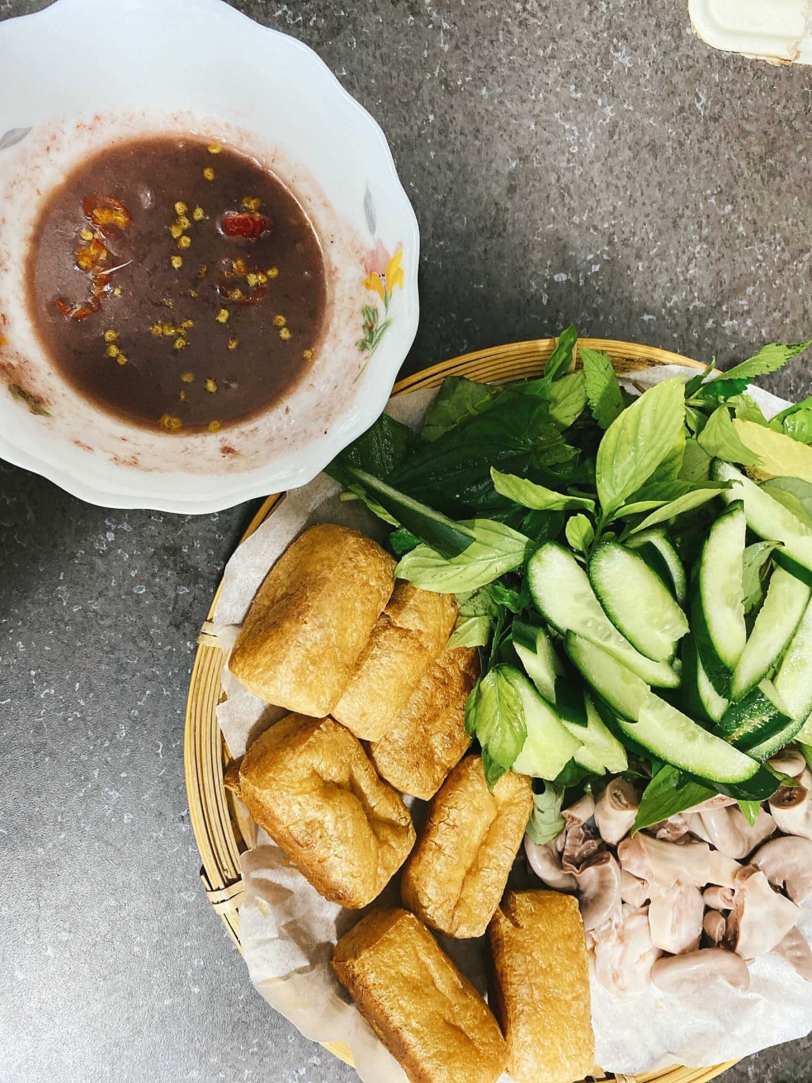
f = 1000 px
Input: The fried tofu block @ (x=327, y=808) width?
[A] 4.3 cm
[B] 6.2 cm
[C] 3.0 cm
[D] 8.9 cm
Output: A
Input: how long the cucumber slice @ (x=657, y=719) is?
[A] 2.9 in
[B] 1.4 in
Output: A
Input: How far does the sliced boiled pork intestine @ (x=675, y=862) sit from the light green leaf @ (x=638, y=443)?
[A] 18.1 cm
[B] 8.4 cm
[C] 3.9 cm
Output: A
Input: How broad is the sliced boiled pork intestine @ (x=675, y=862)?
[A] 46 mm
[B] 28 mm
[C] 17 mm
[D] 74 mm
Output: C
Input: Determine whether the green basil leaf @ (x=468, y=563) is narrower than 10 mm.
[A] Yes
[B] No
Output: B
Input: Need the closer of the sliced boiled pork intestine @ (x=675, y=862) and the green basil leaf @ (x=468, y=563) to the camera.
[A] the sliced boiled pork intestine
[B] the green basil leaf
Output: B
